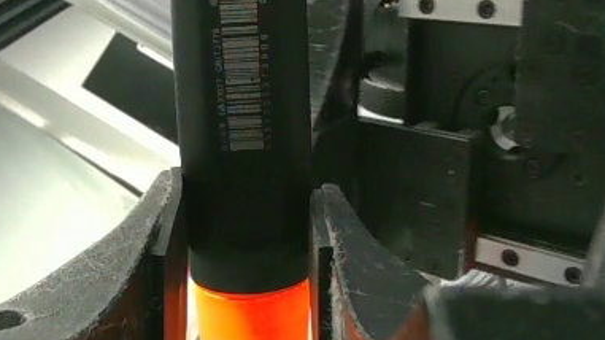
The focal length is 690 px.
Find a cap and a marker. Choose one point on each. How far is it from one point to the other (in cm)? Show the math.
Cap: pixel (253, 334), depth ~ 15.2 cm
Marker: pixel (242, 99), depth ~ 12.9 cm
Offset across the image ~ 5.1 cm
Depth offset = 15.2 - 12.9 = 2.3 cm
Straight-line distance = sqrt(offset across the image**2 + depth offset**2) = sqrt(5.1**2 + 2.3**2) = 5.6 cm
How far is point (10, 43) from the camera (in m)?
4.554
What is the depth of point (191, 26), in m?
0.126
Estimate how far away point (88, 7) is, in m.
0.953
